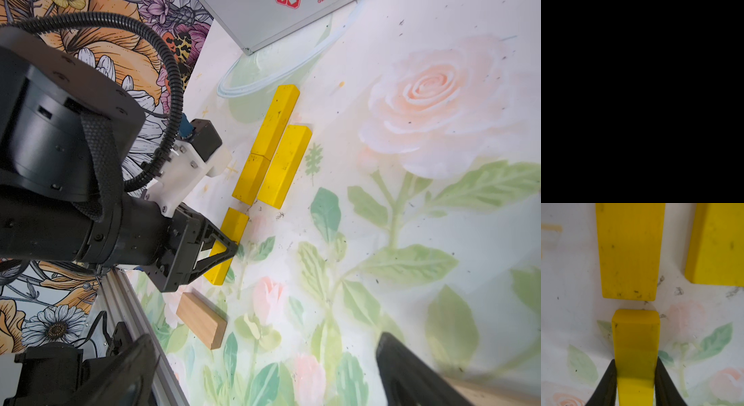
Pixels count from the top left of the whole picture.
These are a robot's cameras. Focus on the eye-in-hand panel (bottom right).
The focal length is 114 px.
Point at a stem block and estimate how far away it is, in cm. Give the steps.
Pixel: (628, 250)
Edge pixels: (598, 252), (660, 252)
Span in pixels = 660 − 598 = 62 px
Physical span ≈ 2.9 cm
Distance from the camera = focal length × physical span ÷ span in pixels = 114 × 2.9 ÷ 62 = 5.3 cm
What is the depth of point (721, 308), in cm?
7.5
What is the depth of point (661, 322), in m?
0.082
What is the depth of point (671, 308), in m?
0.078
